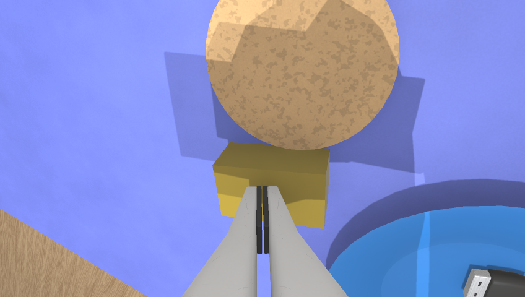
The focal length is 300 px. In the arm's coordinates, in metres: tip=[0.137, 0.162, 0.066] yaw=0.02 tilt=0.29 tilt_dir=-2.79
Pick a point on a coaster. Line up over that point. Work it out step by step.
Coaster: at (302, 67)
Where the gripper would land: (263, 194)
Error right in the image ≈ 0.013 m
Error up in the image ≈ 0.063 m
Image right, in the arm's axes = (cos(yaw), sin(yaw)) = (cos(0.02), sin(0.02)) = (1.000, 0.020)
Image up, in the arm's axes = (-sin(yaw), cos(yaw)) = (-0.020, 1.000)
Move = error right × image right + error up × image up = 0.013 × (1.000, 0.020) + 0.063 × (-0.020, 1.000) = (0.012, 0.063) m
Goal = tip + move = (0.137, 0.162) + (0.012, 0.063) = (0.149, 0.225) m
Length of the move = √(0.012² + 0.063²) = 0.064 m
Lined up to begin with (within 0.02 m)? 0.064 ≥ 0.02, so no
